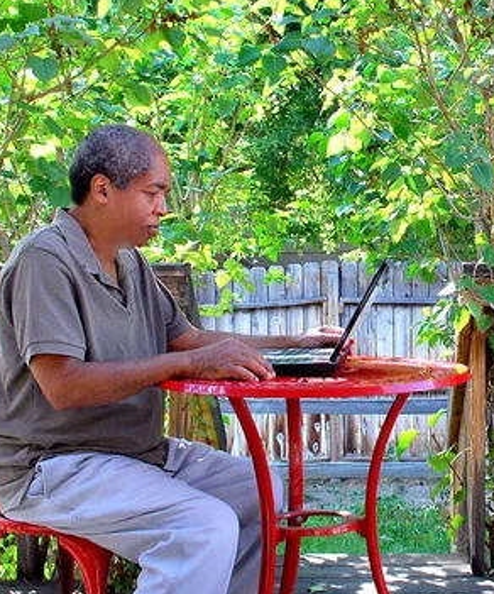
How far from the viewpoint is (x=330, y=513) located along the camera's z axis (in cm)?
310

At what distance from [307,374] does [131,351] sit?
41 cm

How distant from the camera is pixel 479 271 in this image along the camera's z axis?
3.72 metres

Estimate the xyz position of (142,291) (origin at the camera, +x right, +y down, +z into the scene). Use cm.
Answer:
(-26, -1, 304)

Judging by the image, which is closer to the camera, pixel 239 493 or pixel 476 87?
pixel 239 493

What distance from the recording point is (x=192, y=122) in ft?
15.8

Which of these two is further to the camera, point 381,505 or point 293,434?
point 381,505

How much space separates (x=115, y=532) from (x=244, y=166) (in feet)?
9.46

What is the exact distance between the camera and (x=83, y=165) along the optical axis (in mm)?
2801

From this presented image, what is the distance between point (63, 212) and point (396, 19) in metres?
1.22

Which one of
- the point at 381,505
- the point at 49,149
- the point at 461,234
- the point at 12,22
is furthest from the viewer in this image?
the point at 381,505

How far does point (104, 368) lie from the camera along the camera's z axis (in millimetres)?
2580

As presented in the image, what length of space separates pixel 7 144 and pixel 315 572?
1642 mm

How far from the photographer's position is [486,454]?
3.96 metres

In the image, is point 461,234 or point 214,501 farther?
point 461,234

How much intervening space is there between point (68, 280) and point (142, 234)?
24cm

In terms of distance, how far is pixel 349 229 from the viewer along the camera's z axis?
4100 millimetres

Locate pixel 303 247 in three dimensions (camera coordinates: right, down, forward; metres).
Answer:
(0.49, -0.42, 10.54)

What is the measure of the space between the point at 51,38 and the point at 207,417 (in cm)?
135

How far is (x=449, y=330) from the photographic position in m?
4.20

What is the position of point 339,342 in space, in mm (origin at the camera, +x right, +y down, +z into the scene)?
(215, 107, 2869)

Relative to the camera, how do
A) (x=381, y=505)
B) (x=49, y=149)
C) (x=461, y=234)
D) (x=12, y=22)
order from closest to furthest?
1. (x=12, y=22)
2. (x=49, y=149)
3. (x=461, y=234)
4. (x=381, y=505)

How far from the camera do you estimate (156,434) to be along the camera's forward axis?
2911 millimetres
